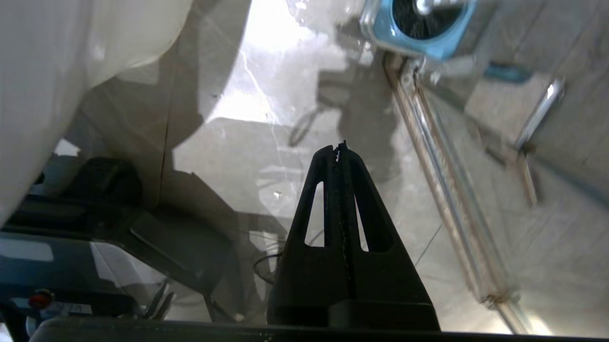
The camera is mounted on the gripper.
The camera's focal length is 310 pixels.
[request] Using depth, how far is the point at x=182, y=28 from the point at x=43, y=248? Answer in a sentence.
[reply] The distance of the point at x=182, y=28 from the point at x=43, y=248 is about 366 mm.
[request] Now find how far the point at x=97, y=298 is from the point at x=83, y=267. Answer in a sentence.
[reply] The real-world distance between the point at x=83, y=267 and the point at x=97, y=298 is approximately 58 mm.
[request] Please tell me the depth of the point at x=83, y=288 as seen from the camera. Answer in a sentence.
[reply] The point at x=83, y=288 appears at a camera distance of 420 mm.
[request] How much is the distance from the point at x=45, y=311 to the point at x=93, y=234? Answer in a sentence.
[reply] The direct distance between the point at x=45, y=311 and the point at x=93, y=234 works out to 165 mm.
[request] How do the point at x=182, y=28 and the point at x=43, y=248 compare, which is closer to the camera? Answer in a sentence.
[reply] For the point at x=182, y=28 versus the point at x=43, y=248, closer to the camera is the point at x=43, y=248.
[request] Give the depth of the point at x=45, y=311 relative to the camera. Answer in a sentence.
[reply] From the viewpoint of this photo, the point at x=45, y=311 is 438 mm away.
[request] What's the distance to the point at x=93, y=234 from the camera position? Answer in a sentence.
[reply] The point at x=93, y=234 lies at roughly 391 mm from the camera.
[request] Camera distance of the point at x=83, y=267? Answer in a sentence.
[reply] From the viewpoint of this photo, the point at x=83, y=267 is 404 mm away.
